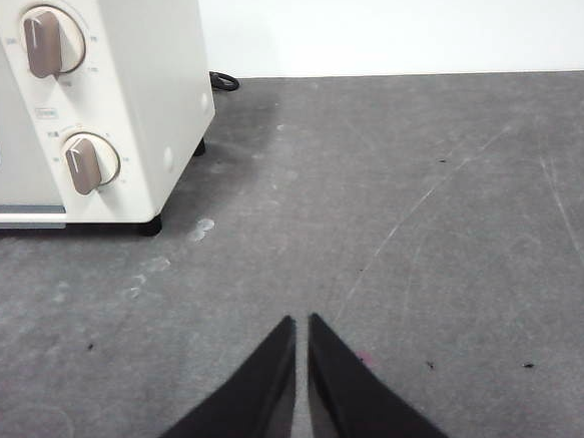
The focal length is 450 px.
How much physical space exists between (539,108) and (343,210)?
32.9 centimetres

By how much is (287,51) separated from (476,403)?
56.0 cm

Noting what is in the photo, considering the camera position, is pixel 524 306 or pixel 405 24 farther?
pixel 405 24

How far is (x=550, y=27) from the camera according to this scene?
24.35 inches

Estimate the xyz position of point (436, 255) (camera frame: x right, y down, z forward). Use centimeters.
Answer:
(10.3, 2.6, 32.2)

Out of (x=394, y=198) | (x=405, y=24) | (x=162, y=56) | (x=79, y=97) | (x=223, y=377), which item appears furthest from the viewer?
(x=405, y=24)

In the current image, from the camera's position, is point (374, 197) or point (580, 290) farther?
point (374, 197)

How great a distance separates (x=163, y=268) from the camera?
32.3 centimetres

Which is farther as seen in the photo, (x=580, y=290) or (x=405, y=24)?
(x=405, y=24)

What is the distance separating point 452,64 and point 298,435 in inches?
23.45

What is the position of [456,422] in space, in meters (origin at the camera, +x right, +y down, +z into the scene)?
(0.079, 0.098, 0.217)

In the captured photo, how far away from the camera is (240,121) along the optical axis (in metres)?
0.548

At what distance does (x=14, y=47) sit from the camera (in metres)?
0.260

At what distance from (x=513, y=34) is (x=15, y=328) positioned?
2.206 feet

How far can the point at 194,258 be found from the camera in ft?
1.087

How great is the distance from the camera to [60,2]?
0.245 m

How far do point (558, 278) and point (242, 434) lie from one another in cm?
29.1

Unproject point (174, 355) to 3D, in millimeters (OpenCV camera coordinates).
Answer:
(-67, 78, 259)

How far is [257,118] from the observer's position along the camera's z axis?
55.2cm

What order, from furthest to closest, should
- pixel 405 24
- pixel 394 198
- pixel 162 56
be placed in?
pixel 405 24 → pixel 394 198 → pixel 162 56

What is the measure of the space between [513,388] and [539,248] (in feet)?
0.429

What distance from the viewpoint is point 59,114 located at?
0.282 metres

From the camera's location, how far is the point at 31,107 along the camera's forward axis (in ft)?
0.920
